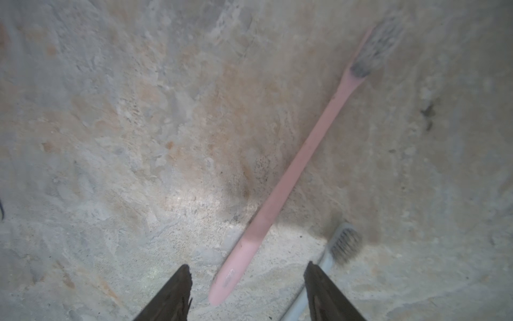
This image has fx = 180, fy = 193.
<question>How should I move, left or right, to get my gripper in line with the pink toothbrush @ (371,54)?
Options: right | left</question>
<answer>right</answer>
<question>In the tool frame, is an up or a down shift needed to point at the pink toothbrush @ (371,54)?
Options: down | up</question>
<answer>up</answer>
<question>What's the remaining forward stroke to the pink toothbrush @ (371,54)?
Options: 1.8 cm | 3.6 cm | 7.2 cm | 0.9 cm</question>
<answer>3.6 cm</answer>
